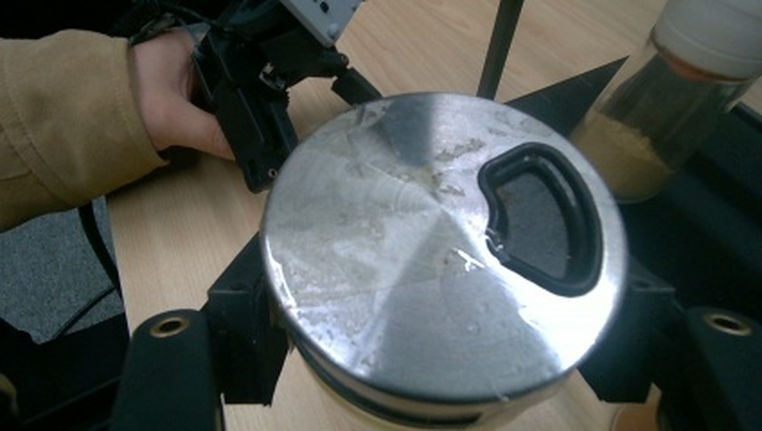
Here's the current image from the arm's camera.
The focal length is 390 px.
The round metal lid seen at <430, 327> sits 6.3 cm from the camera.
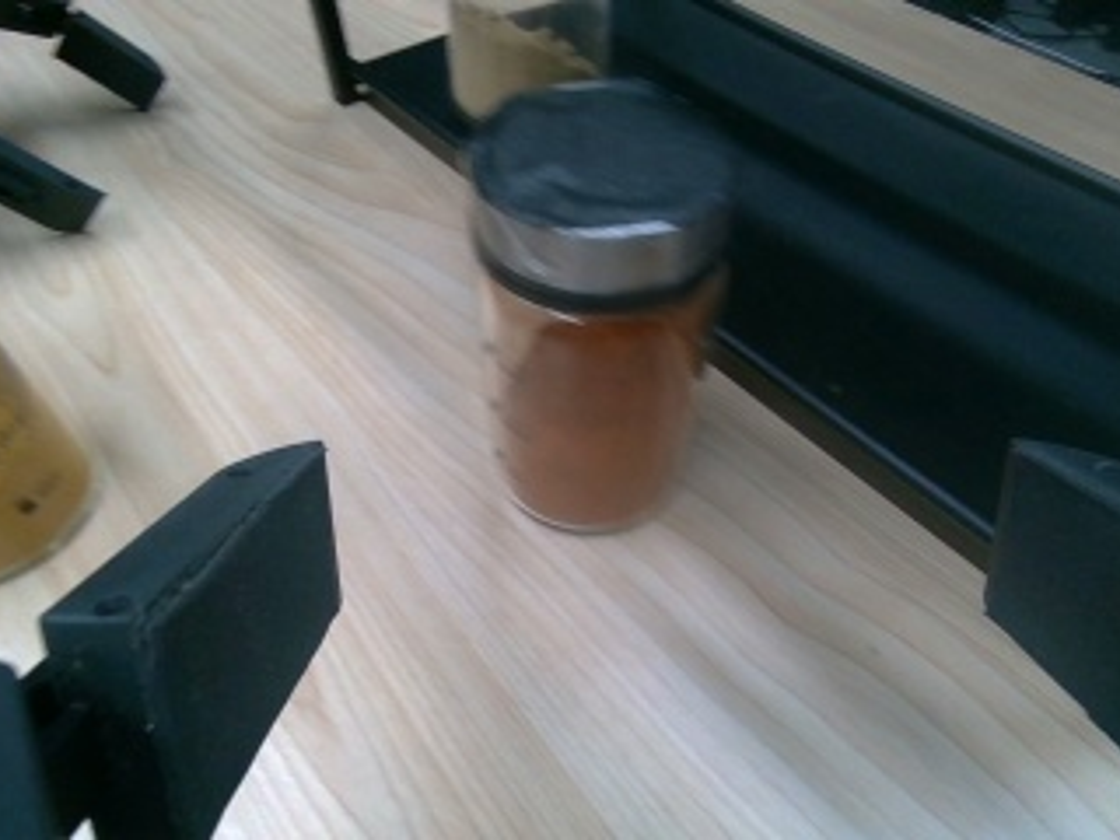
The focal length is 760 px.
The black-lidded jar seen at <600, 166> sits 14.1 cm from the camera.
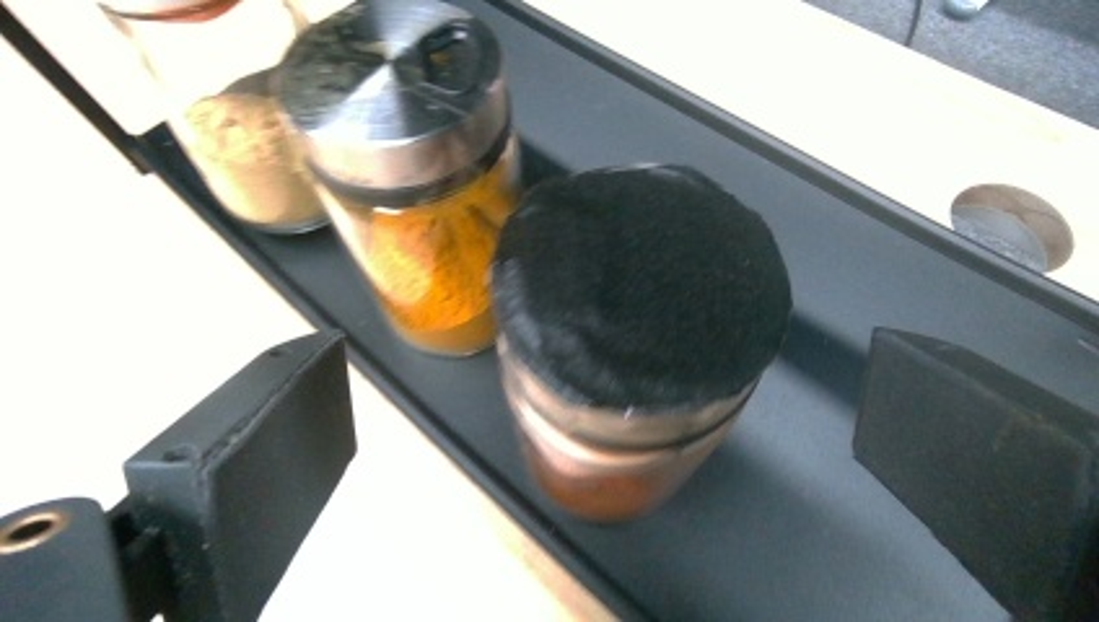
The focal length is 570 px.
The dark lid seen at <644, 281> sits 9.9 cm from the camera.
